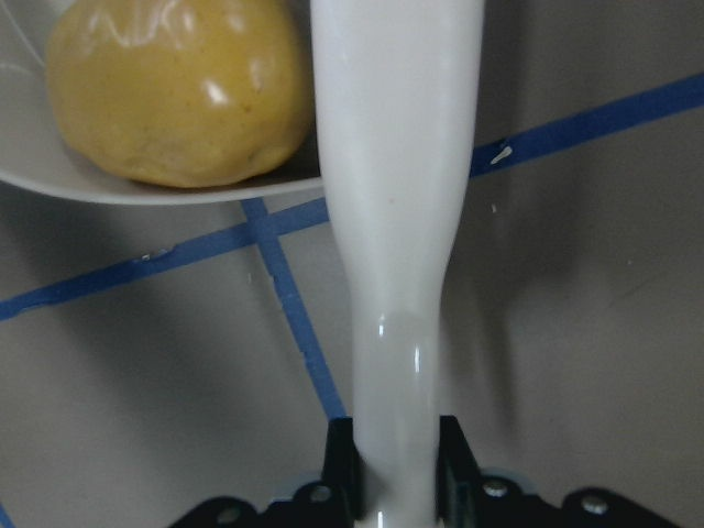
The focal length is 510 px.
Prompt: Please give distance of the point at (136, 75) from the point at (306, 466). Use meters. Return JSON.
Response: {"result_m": 0.185}

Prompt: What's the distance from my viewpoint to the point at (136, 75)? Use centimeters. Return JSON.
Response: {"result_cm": 14.7}

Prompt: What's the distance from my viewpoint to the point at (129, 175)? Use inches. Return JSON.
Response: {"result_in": 6.6}

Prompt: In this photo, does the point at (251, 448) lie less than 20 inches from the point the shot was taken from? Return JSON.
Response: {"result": true}

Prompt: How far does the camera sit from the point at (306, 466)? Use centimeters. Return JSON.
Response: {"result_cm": 24.5}

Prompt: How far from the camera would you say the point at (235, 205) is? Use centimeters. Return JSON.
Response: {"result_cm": 20.8}

